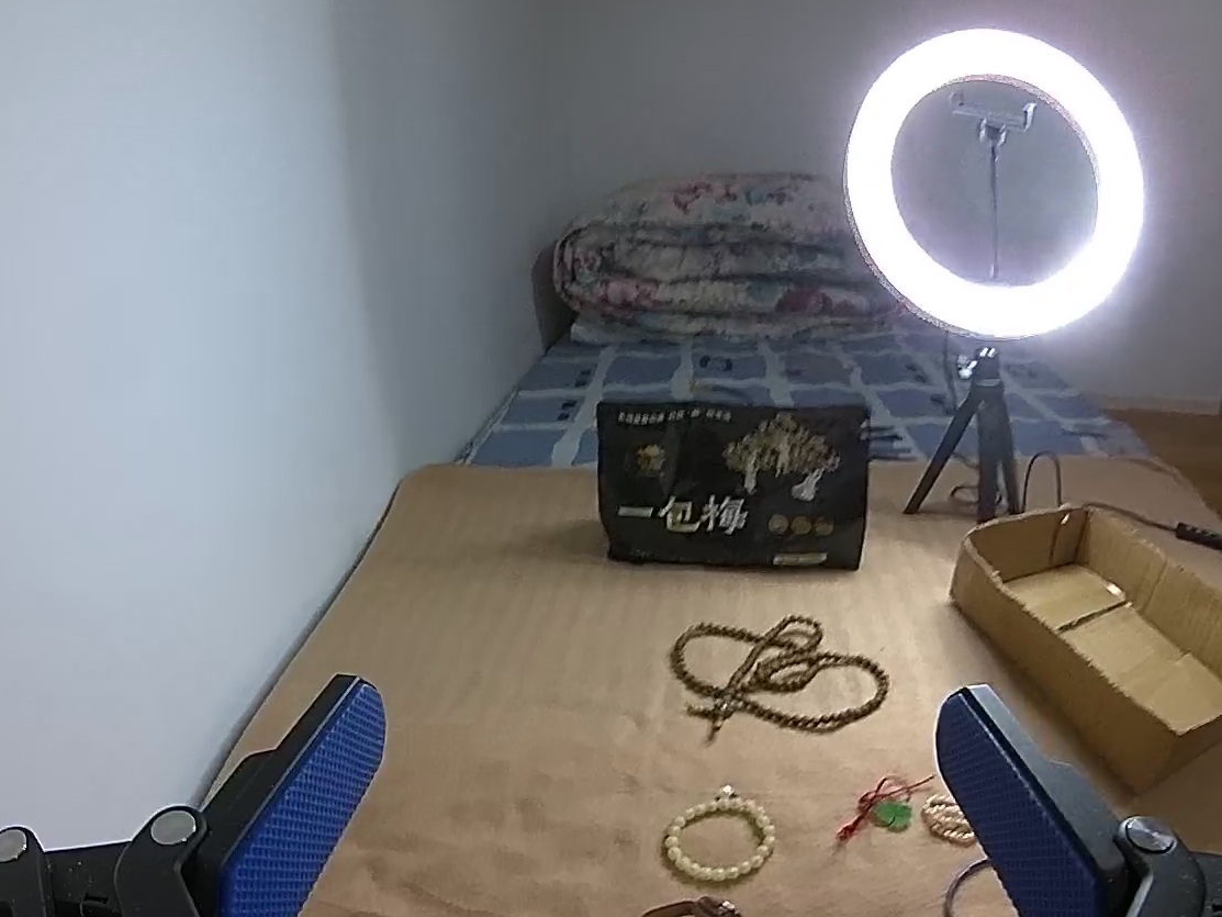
The estimate for the length of the black printed bag is 9.3 in.
The breadth of the black printed bag is about 5.7 in.
Between the folded quilt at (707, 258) and the tan blanket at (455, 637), the greater distance from the camera belongs to the folded quilt.
As the crow flies, the black printed bag at (735, 483) to the tan blanket is 10.7 in.
